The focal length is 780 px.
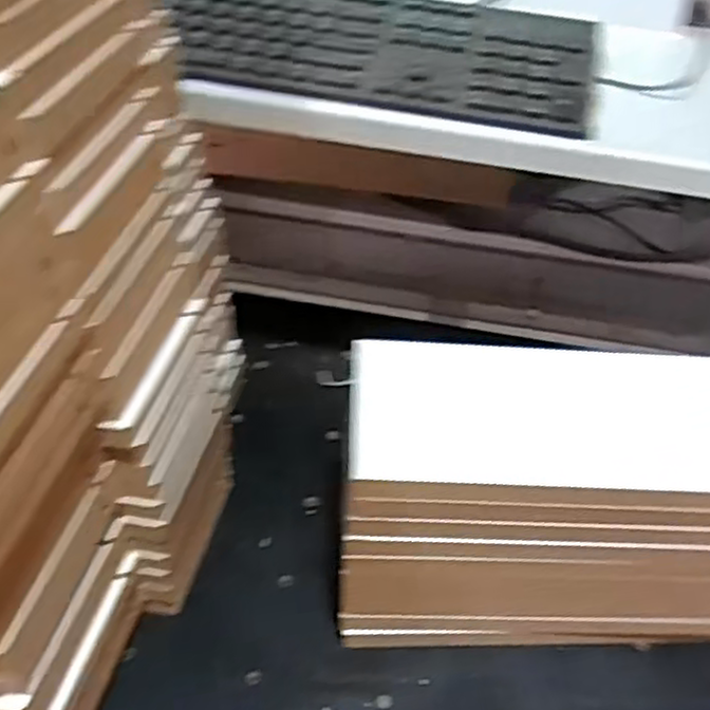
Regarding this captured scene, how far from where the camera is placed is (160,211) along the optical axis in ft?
1.42

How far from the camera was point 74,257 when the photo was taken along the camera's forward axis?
35.1 centimetres

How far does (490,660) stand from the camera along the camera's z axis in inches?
18.84

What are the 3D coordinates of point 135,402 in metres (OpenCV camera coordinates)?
(-0.116, 0.028, 0.424)

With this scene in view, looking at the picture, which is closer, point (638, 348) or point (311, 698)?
point (311, 698)

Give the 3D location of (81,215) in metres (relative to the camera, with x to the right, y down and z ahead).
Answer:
(-0.116, -0.056, 0.354)

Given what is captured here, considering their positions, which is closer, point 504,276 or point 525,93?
point 525,93

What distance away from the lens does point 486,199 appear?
659 mm

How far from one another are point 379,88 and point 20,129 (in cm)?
27.9

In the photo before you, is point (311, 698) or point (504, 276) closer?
point (311, 698)

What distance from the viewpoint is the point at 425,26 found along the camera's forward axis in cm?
57.8

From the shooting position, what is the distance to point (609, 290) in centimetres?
73.1

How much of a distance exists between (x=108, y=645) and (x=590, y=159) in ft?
1.37

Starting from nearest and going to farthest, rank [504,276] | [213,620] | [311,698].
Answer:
1. [311,698]
2. [213,620]
3. [504,276]

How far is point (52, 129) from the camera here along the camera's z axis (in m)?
0.33

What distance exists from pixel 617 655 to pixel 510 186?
0.38 meters

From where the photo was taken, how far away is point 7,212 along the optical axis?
0.989 ft

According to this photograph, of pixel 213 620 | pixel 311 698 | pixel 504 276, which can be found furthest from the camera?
pixel 504 276

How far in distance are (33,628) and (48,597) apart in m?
0.02

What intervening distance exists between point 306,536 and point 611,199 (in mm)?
428

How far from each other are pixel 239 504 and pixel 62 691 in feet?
0.68

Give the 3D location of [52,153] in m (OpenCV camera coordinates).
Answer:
(-0.117, -0.075, 0.327)

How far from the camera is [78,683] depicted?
411mm
